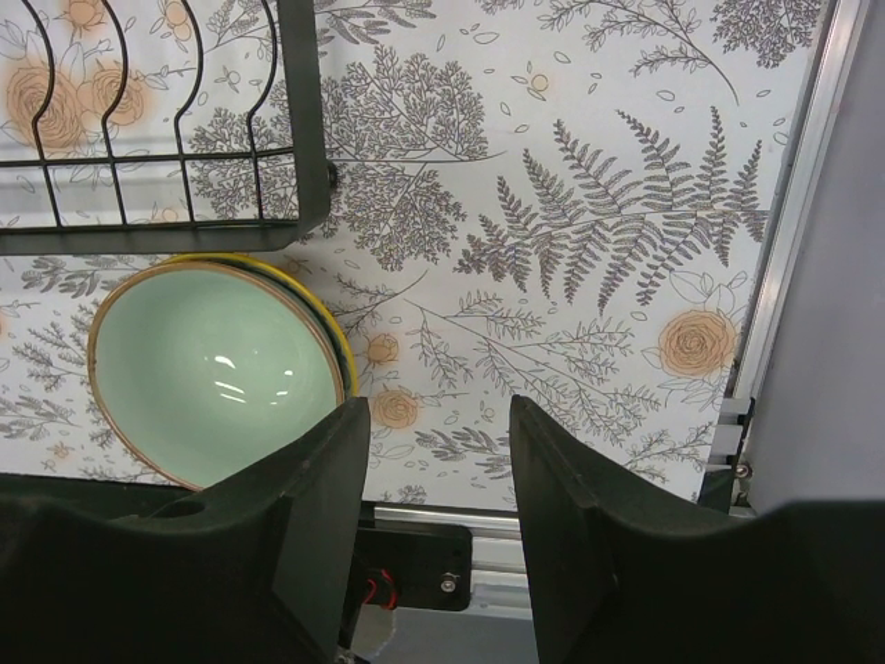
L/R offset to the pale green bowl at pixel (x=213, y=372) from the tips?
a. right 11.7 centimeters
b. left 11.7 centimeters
b
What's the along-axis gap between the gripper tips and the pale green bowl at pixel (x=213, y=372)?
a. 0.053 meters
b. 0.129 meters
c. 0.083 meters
c
